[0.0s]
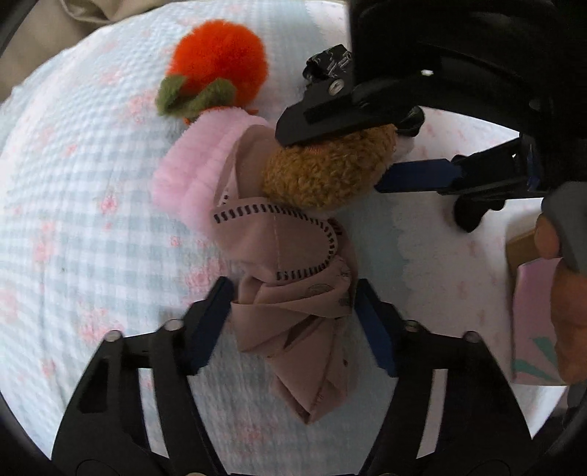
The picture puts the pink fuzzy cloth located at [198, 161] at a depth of 10.6 centimeters.
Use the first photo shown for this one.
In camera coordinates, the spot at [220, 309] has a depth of 9.3 centimeters.
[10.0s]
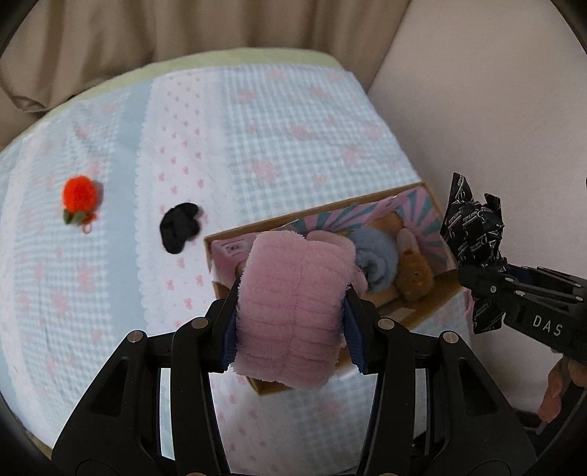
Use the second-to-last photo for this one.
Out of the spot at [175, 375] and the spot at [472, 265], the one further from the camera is the spot at [472, 265].
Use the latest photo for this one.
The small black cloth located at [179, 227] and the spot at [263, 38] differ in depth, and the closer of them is the small black cloth located at [179, 227].
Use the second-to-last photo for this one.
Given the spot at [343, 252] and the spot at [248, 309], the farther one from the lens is the spot at [343, 252].
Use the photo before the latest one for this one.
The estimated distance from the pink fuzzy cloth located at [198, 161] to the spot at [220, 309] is 7.5 centimeters.
